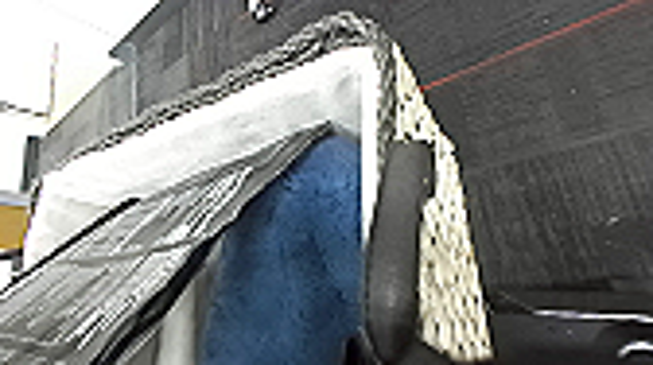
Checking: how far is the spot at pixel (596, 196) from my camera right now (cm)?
Approximately 62.9 centimeters.
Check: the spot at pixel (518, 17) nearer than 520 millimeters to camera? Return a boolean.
False
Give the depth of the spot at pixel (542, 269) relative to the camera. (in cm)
Approximately 66.5 centimeters.
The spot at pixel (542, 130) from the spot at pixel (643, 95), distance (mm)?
Approximately 161 millimeters.
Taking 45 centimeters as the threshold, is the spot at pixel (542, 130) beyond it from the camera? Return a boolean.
True
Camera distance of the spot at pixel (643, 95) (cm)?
Approximately 60.9 centimeters.
